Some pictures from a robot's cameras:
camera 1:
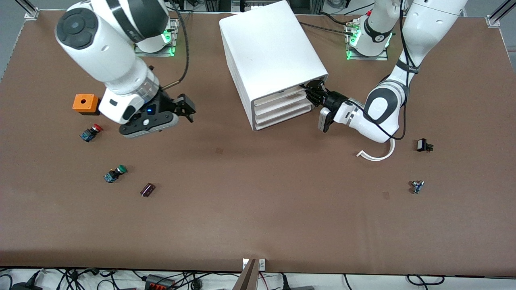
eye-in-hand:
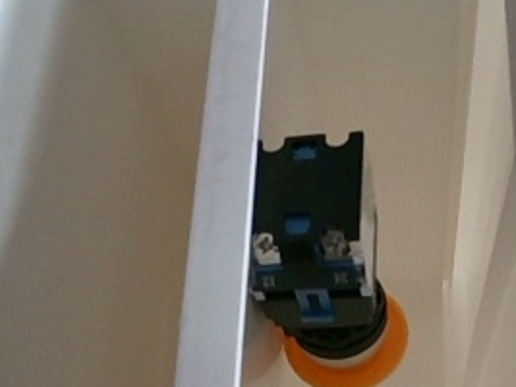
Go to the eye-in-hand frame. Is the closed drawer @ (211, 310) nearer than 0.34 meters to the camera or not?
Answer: yep
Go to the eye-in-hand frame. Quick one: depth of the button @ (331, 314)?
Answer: 0.191 meters
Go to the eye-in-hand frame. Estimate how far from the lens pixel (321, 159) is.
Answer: 0.178 meters
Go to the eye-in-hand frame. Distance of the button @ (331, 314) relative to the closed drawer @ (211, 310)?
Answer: 0.061 meters
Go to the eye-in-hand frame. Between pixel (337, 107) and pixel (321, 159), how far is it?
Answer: 0.102 meters
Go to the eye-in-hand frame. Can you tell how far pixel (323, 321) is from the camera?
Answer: 0.205 meters
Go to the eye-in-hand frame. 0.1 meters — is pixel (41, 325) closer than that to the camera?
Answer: nope
